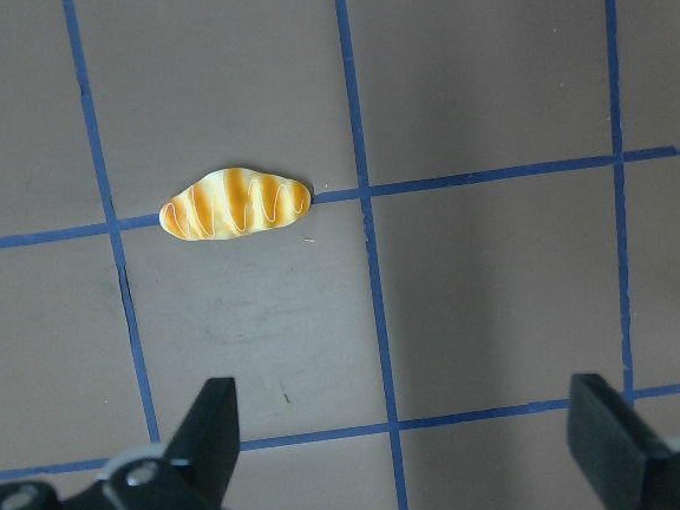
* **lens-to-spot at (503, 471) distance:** 56.4 centimetres
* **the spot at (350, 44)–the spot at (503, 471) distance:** 44.8 centimetres
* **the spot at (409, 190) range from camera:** 51.6 centimetres
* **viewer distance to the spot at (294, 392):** 55.4 centimetres
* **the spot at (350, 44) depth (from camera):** 49.5 centimetres
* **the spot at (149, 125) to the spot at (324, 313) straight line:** 23.8 centimetres
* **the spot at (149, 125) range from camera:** 51.1 centimetres
